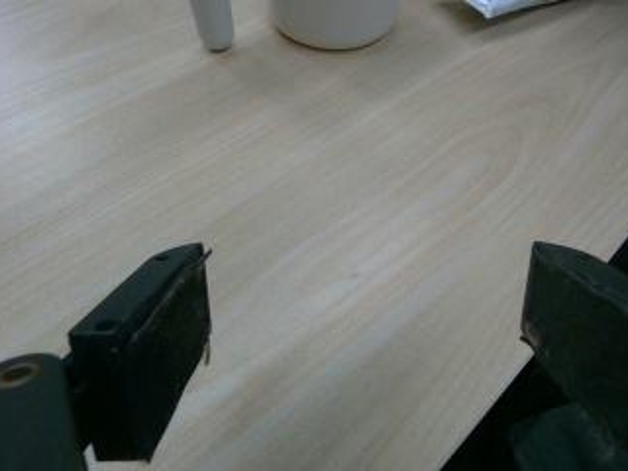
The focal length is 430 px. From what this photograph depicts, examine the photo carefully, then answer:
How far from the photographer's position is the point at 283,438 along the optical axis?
0.386 ft

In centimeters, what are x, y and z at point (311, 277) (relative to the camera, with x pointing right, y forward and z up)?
(-0.1, 14.6, -1.4)

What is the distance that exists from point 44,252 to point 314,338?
0.10 metres

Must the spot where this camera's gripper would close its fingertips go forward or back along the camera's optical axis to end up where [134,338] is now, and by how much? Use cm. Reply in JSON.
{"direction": "back", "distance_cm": 4.4}

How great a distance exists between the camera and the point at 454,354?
0.13 m

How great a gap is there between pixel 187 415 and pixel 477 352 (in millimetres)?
89

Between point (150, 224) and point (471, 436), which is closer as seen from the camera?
point (471, 436)

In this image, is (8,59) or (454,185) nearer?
(454,185)

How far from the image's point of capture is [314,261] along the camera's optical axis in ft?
0.49

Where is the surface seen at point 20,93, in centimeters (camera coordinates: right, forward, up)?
(-13.3, 19.7, 6.5)

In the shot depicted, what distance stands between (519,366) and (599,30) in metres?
0.22

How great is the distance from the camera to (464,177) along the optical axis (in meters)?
0.17

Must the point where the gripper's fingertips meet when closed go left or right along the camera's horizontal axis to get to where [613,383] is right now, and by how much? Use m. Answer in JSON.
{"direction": "right", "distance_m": 0.032}

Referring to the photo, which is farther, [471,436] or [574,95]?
[574,95]

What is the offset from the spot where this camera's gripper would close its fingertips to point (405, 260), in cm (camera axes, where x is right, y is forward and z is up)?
(1.7, 3.9, -0.2)

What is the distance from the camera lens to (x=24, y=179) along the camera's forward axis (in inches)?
6.65

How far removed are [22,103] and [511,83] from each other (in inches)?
9.07

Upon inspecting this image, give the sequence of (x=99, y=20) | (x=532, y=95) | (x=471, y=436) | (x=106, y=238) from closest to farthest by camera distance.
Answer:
(x=471, y=436)
(x=106, y=238)
(x=532, y=95)
(x=99, y=20)

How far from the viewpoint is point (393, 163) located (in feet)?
0.58

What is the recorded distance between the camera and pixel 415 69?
213 mm

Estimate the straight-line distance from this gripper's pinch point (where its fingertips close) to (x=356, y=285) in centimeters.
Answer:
3.4

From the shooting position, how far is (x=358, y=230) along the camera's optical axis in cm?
15.7

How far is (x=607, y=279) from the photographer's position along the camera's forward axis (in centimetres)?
7.2

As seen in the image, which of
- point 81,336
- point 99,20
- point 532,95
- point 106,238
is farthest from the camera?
point 99,20

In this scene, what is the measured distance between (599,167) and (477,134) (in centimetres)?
5.3

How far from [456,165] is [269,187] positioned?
0.08 metres

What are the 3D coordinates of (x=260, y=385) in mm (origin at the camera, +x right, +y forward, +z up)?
(-16, 126, -44)
